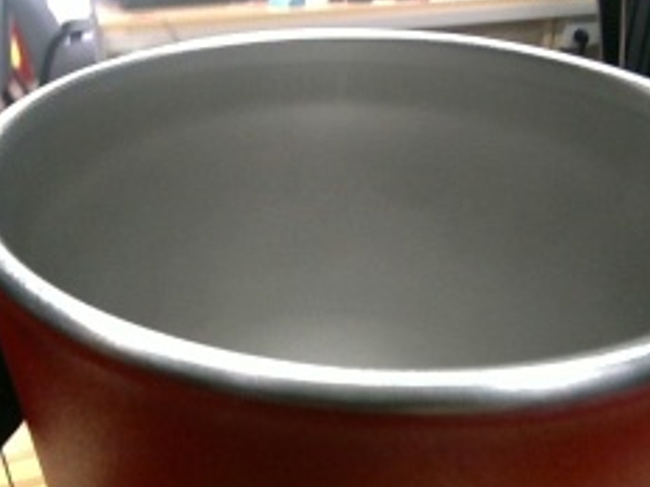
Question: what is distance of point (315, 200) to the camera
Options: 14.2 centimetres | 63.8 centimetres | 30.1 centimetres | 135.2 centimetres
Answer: 14.2 centimetres

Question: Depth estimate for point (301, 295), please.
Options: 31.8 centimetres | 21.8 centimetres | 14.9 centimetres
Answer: 14.9 centimetres

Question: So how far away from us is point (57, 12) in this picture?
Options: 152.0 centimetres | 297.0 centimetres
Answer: 297.0 centimetres

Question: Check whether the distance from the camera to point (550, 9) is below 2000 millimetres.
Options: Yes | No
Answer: Yes

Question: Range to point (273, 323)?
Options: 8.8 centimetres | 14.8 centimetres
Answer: 14.8 centimetres

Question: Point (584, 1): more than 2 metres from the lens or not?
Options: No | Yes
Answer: No

